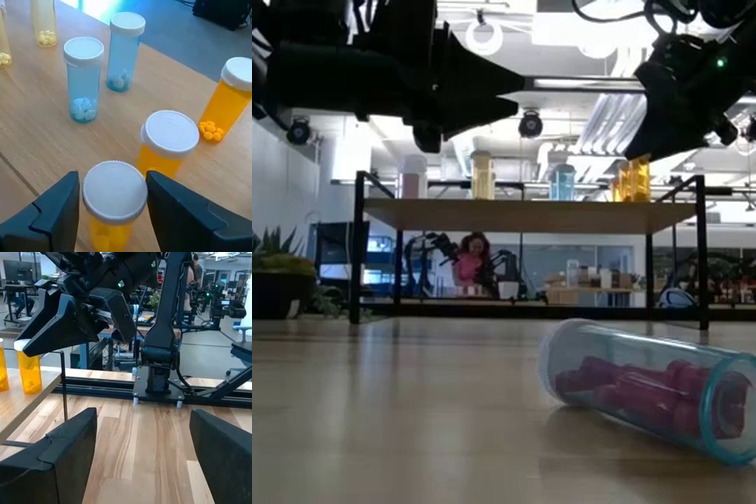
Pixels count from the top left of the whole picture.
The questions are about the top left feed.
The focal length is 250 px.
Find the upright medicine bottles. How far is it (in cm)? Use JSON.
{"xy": [86, 77], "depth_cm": 16.6}
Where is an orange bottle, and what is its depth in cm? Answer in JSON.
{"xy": [111, 207], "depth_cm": 9.3}
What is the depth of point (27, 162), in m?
0.178
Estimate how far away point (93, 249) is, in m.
0.143
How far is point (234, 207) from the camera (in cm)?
16.2
